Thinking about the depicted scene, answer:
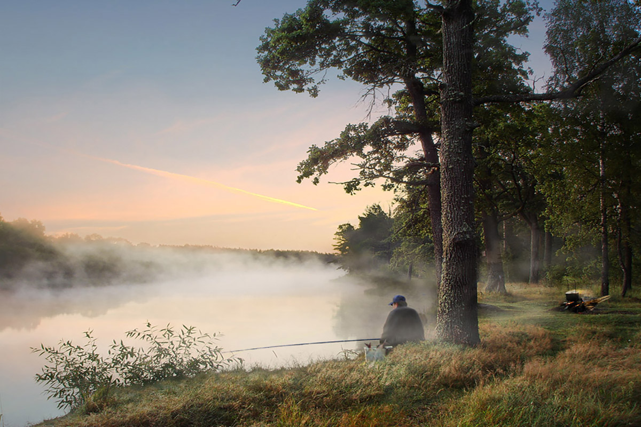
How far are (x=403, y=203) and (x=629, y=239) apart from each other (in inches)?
445

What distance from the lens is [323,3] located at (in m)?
11.5

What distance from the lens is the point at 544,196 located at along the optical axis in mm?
23656

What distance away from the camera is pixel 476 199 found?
775 inches

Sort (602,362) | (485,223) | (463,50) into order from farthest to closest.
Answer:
(485,223) > (463,50) > (602,362)

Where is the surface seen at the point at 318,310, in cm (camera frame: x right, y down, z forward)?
(-21, 831, 3291)

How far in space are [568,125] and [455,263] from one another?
45.1ft

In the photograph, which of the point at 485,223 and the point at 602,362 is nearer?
the point at 602,362

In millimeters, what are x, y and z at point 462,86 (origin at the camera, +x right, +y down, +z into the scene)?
(3314, -2966, 8938)

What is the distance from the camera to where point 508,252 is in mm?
33344

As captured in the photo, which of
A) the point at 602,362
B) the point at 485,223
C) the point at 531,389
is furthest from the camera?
the point at 485,223

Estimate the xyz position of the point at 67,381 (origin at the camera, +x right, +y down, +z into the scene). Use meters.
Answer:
(-4.27, 2.83, 6.47)

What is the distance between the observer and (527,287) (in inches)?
971

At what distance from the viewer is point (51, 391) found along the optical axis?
6.64m

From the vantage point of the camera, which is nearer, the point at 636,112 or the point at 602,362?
the point at 602,362

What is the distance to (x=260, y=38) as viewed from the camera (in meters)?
12.2

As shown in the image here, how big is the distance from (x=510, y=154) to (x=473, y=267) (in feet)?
46.9

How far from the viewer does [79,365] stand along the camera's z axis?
6.77 metres

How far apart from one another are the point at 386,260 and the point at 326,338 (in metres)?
27.5

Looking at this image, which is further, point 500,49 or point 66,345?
point 500,49

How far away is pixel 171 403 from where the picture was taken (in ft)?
15.5

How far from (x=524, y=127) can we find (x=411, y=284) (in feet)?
84.1

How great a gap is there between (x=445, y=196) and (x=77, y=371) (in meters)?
8.01
